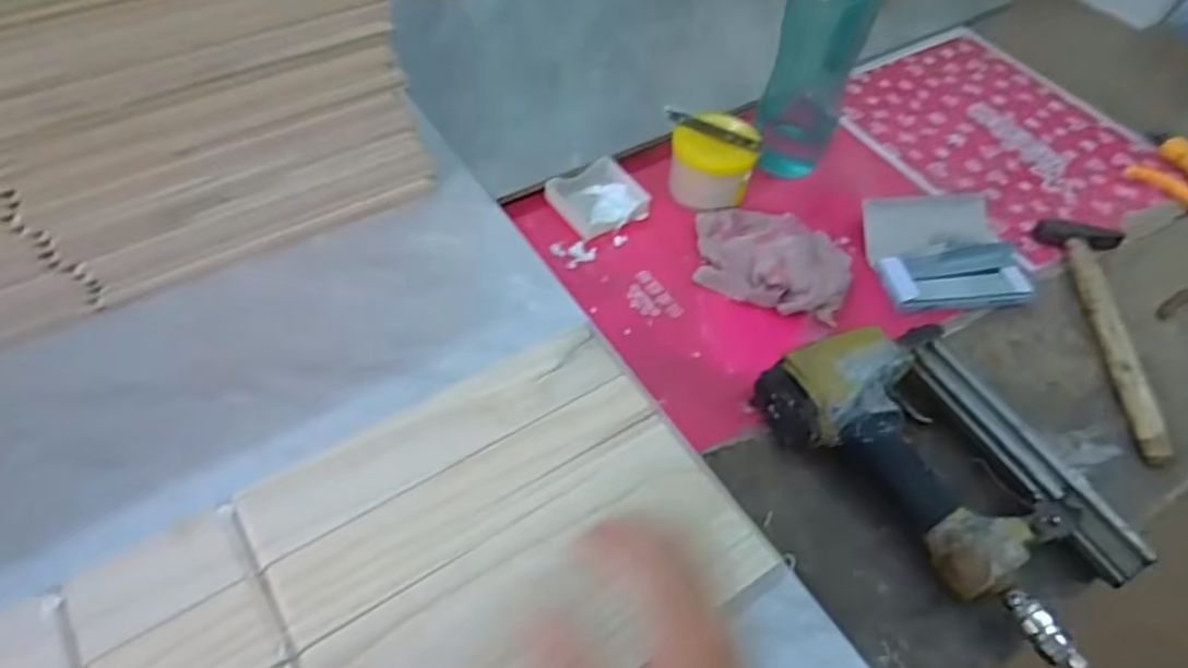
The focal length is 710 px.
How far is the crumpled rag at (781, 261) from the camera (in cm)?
62.7
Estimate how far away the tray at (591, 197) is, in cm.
67.5
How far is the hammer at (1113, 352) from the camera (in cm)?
59.8
